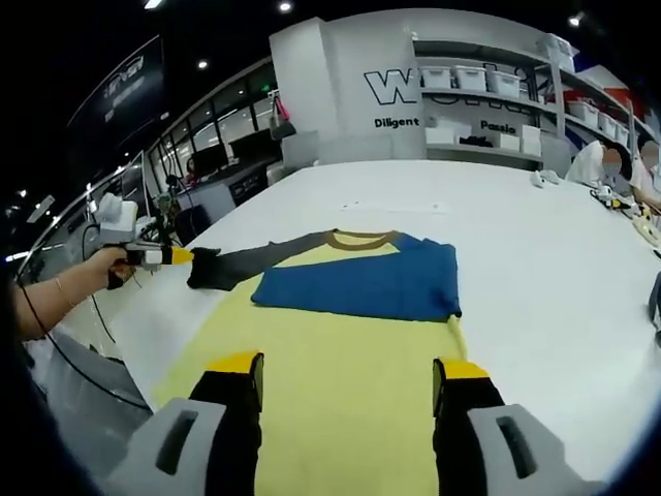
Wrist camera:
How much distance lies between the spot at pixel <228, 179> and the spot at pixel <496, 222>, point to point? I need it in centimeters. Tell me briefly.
Around 220.8 cm.
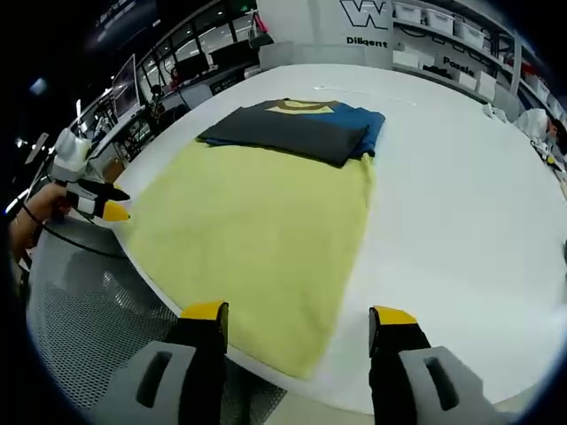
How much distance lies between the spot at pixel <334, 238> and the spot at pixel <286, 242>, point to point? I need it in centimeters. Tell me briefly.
Around 4.3 cm.
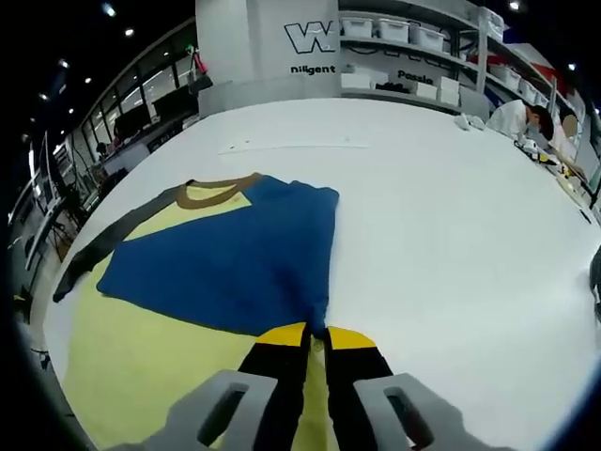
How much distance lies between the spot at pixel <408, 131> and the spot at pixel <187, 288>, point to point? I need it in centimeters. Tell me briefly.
Around 51.0 cm.
